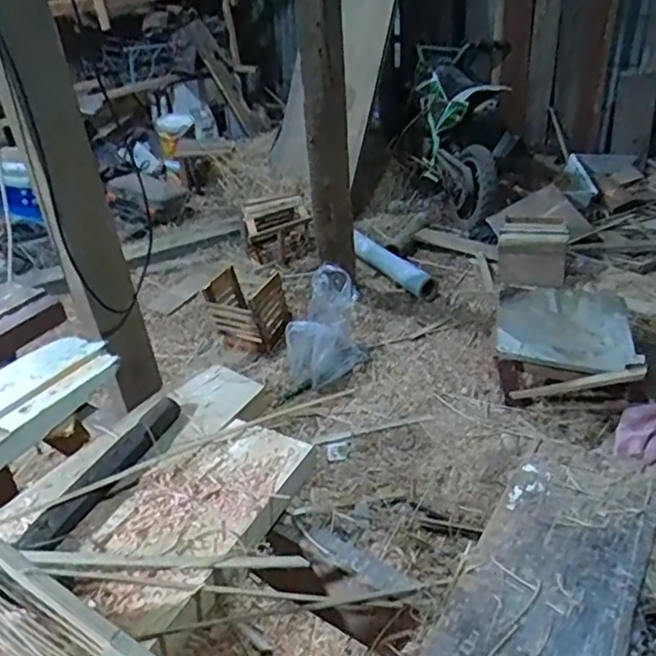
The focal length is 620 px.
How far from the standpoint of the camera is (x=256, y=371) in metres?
1.79

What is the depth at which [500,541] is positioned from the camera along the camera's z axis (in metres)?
0.55

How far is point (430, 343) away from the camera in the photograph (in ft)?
6.07

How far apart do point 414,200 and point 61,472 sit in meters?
2.37

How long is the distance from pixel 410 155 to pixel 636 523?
234.2 cm

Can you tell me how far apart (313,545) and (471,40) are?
7.951ft

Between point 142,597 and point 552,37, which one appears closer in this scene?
point 142,597

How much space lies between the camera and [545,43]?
7.319ft

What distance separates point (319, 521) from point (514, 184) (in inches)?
79.82

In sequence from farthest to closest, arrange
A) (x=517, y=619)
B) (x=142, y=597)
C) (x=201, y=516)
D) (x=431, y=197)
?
(x=431, y=197), (x=201, y=516), (x=142, y=597), (x=517, y=619)

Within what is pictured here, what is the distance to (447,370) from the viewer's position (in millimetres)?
1729

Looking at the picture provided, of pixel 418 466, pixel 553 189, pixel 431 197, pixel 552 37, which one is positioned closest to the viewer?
pixel 418 466

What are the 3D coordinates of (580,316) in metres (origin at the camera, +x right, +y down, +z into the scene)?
(0.637, -0.028, 1.557)

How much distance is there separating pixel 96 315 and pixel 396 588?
0.94 m

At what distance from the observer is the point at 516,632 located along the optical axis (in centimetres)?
47.5

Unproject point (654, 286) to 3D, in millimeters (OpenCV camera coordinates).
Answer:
(1086, -137, 2052)

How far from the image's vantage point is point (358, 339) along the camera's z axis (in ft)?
6.05

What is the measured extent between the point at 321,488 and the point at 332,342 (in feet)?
1.43

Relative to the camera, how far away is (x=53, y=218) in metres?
1.15

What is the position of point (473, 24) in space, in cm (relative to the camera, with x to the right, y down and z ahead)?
(59.1, -122.9, 250.4)

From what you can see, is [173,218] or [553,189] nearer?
[553,189]

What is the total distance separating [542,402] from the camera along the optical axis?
152.4 cm

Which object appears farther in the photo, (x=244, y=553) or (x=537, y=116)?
(x=537, y=116)
